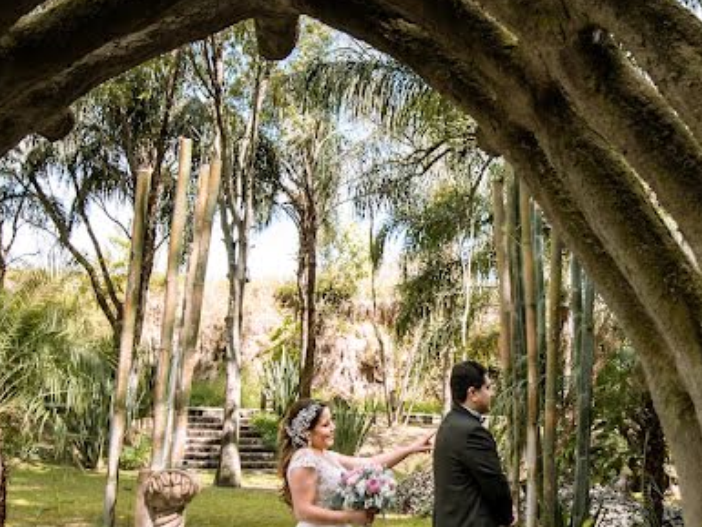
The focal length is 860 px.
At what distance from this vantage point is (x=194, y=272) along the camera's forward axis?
23.0 ft

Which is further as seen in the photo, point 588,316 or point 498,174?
point 498,174

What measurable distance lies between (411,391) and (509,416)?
26.3 metres

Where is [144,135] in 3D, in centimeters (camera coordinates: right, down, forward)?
(-481, -295, 2090)

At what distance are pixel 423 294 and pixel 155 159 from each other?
859cm

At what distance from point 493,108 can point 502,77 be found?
1.60ft

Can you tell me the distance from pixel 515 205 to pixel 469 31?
155 inches

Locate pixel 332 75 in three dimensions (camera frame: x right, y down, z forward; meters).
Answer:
(-0.31, -3.49, 16.60)

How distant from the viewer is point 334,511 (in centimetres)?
551

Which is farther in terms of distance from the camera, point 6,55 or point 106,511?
point 106,511

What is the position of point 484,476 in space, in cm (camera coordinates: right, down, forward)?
(82, 131, 513)

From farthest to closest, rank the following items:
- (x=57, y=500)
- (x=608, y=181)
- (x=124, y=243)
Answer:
(x=124, y=243) → (x=57, y=500) → (x=608, y=181)

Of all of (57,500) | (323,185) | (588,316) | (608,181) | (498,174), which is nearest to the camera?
(608,181)

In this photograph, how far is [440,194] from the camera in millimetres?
22621

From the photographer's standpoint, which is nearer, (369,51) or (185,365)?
(185,365)

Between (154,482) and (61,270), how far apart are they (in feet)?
70.7

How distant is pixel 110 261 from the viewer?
2600 centimetres

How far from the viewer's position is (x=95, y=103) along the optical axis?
67.4 ft

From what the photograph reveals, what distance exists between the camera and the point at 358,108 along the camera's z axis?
16506 mm

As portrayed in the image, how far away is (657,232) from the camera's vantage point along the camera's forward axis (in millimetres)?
3243

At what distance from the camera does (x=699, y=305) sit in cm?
308

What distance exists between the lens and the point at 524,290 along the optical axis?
20.3 ft

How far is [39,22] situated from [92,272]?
19291 mm
